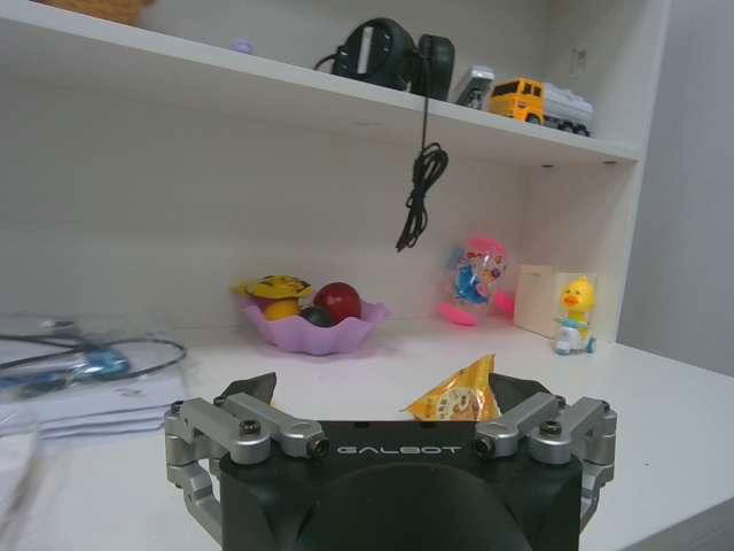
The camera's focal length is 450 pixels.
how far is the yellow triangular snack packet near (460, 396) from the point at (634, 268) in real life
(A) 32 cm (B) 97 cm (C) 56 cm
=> B
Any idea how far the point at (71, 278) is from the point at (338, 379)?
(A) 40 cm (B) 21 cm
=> A
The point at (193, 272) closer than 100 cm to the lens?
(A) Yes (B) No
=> A
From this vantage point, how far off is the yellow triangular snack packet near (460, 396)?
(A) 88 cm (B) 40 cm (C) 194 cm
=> B
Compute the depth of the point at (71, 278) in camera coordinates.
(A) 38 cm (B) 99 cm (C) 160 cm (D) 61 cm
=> D
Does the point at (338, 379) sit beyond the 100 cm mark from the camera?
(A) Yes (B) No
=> B
